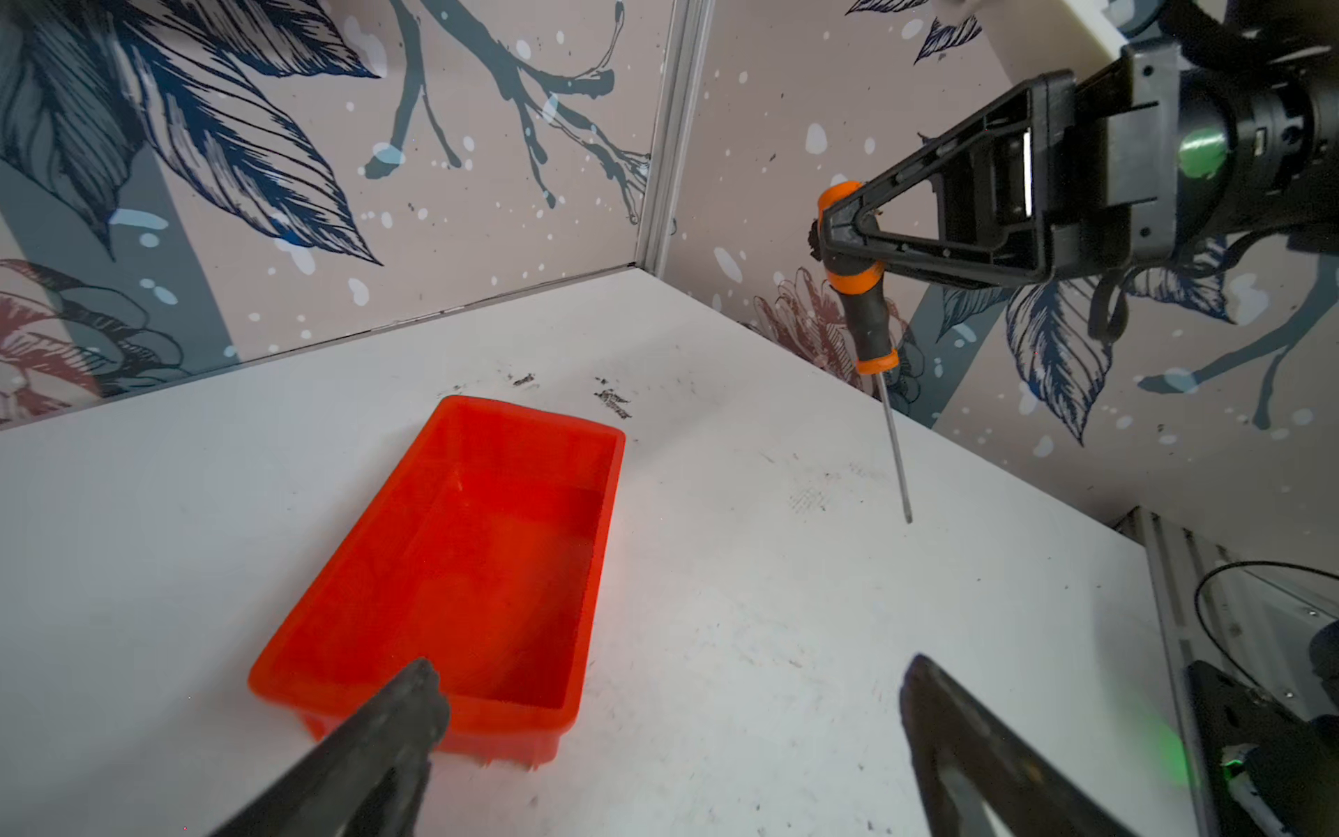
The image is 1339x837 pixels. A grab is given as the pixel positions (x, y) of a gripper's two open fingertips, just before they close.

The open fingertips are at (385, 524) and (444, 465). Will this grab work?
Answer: No

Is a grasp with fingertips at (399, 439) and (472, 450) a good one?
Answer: No

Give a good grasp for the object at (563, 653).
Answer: [[327, 790], [385, 684]]

